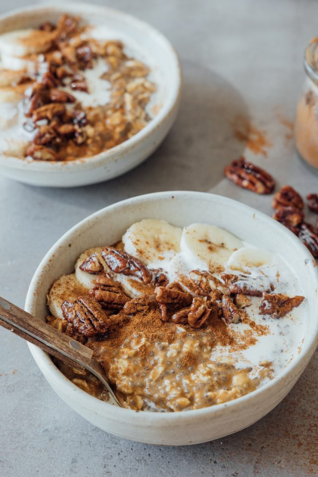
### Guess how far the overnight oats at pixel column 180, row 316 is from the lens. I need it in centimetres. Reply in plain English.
That's 39.5 centimeters.

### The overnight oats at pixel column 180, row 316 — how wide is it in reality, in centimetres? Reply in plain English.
Maybe 12.8 centimeters.

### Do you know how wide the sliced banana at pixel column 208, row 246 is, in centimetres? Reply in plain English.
It measures about 3.3 centimeters.

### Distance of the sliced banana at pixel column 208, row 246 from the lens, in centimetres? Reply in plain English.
Looks like 43.8 centimeters.

